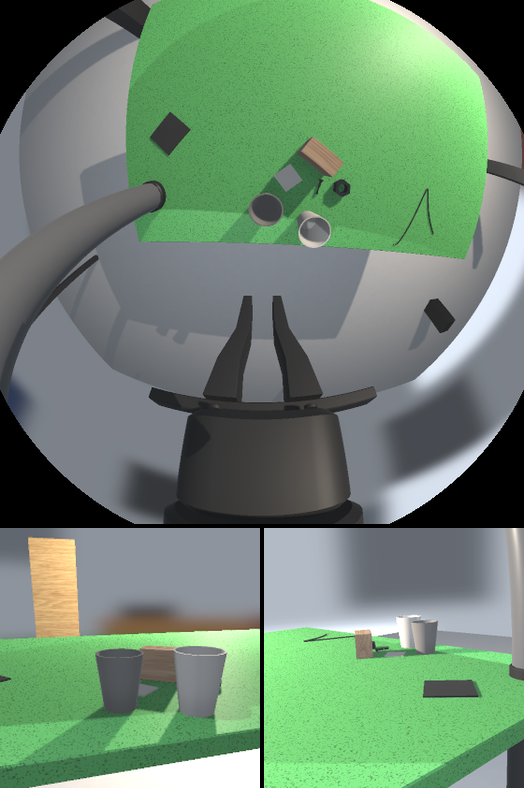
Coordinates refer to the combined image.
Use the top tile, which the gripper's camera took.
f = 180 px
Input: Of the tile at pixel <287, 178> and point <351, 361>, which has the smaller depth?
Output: tile at pixel <287, 178>
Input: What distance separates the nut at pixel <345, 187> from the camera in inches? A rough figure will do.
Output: 16
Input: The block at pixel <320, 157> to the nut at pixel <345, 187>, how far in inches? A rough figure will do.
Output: 5
